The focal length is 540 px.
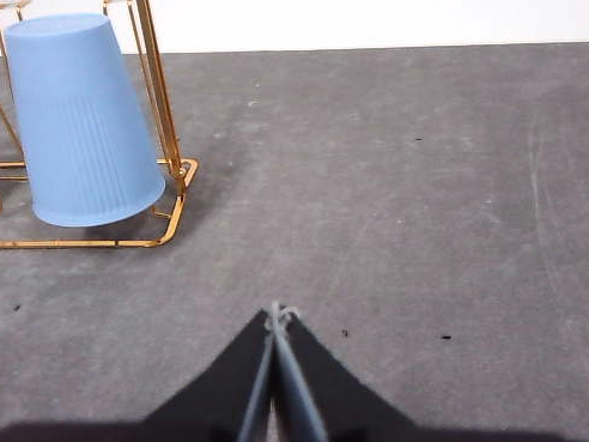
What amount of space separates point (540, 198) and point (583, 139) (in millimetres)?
114

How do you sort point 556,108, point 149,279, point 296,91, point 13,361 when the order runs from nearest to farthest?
point 13,361, point 149,279, point 556,108, point 296,91

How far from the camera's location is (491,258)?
1.122ft

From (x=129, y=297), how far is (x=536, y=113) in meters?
0.411

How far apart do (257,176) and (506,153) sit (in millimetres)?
208

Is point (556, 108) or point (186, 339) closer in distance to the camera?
point (186, 339)

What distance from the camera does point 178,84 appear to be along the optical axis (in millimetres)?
644

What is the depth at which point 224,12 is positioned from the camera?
0.723m

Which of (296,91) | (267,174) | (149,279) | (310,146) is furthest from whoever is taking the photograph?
(296,91)

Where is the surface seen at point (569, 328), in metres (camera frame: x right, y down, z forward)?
(0.145, 0.057, 0.291)

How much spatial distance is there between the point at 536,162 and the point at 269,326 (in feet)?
1.271

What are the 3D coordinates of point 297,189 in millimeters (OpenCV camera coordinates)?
(2, -25, 424)

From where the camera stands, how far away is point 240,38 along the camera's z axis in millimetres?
741

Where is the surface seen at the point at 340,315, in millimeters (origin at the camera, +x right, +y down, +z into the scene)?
(26, 53, 305)

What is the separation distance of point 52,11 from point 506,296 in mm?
710

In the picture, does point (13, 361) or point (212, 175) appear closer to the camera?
point (13, 361)

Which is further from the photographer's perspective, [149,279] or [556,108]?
[556,108]

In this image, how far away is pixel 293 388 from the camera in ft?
0.320

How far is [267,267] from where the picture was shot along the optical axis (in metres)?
0.344

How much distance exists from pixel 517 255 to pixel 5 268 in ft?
1.086

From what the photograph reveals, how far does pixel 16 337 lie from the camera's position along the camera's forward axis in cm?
30.1

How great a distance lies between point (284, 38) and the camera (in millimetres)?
736

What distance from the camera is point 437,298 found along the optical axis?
314 millimetres
